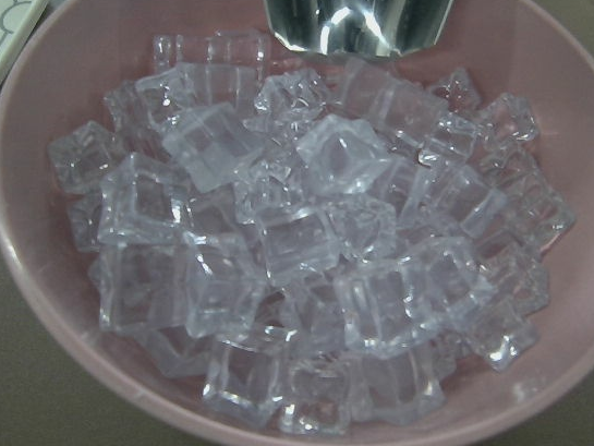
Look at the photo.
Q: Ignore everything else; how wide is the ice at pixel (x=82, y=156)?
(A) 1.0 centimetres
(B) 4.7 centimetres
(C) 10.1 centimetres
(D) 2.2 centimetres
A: D
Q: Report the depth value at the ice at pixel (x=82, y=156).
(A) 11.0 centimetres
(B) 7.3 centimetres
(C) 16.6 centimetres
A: C
